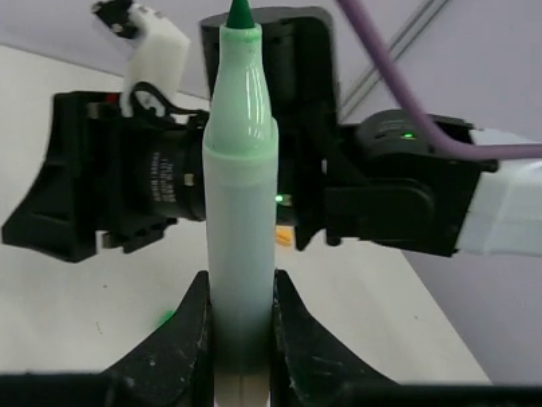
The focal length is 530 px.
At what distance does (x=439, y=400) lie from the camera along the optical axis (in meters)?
0.034

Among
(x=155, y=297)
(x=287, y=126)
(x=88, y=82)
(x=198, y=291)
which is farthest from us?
(x=88, y=82)

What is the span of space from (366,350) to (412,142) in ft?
1.401

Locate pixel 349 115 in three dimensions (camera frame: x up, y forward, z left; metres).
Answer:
(0.178, 1.082, -0.160)

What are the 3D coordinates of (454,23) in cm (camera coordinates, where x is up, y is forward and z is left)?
(31.4, 93.2, -31.9)

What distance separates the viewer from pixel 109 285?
47.3cm

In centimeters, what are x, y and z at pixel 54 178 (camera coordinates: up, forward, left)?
(1.5, 30.9, 13.0)

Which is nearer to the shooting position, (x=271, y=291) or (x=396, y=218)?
(x=271, y=291)

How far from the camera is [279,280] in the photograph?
0.453 ft

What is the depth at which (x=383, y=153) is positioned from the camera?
265mm

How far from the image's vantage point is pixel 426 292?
846 millimetres

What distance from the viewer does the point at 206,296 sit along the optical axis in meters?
0.122

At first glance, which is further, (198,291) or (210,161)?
(198,291)

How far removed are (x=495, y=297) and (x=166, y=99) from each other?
27.60 inches

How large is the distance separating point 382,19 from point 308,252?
18.53 inches

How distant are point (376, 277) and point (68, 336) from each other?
488 millimetres

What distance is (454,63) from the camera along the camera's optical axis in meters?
0.926

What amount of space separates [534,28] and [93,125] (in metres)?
0.778

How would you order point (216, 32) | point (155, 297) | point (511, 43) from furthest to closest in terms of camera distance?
point (511, 43) → point (155, 297) → point (216, 32)

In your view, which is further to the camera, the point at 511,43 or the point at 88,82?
the point at 511,43

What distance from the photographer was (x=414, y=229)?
26.4 cm

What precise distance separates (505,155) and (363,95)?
0.813 metres

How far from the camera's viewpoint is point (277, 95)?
26.2 centimetres
